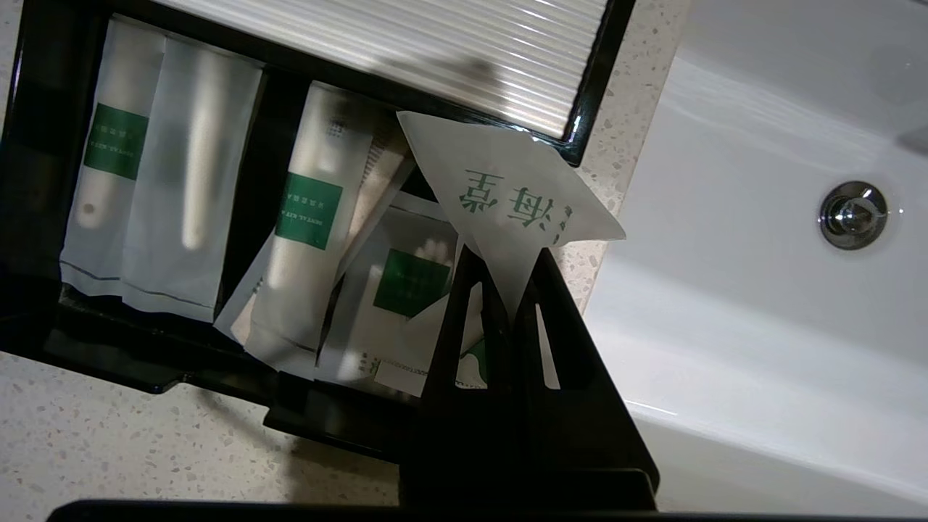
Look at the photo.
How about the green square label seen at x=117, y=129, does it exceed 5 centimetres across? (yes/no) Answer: no
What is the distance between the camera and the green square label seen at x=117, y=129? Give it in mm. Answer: Somewhere near 203 millimetres.
